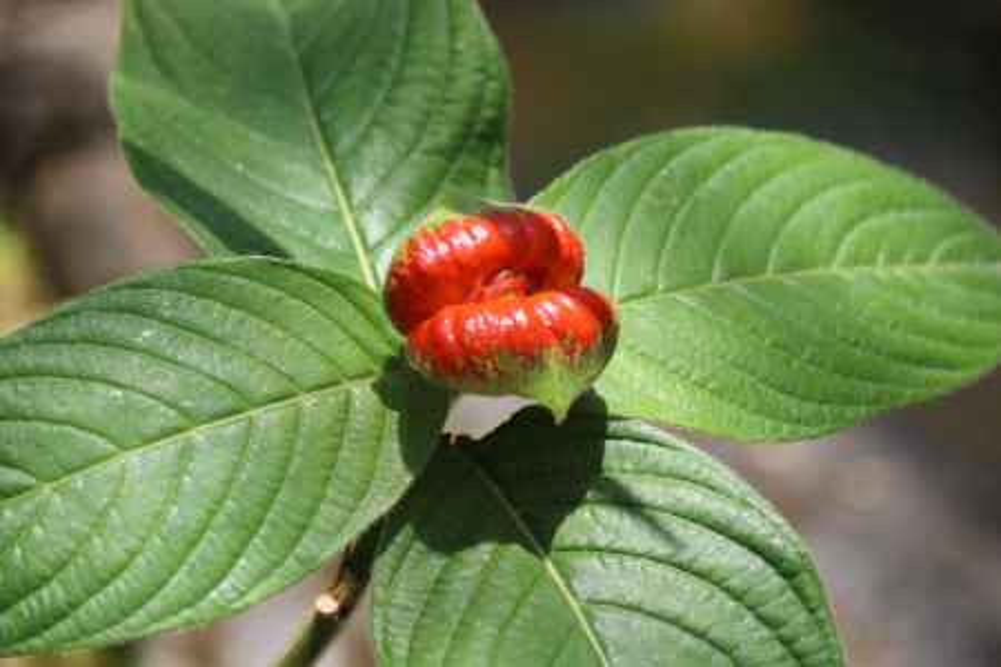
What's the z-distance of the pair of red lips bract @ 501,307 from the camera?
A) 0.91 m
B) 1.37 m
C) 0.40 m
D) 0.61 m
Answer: C
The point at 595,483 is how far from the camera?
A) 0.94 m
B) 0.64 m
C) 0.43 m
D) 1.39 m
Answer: C
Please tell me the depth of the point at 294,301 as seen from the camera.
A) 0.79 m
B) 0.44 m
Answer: B
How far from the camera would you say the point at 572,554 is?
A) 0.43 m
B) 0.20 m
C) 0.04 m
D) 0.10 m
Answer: A
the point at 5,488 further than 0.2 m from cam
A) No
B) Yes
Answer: B
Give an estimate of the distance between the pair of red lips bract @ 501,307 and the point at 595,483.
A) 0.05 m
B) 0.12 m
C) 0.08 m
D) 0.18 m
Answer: A
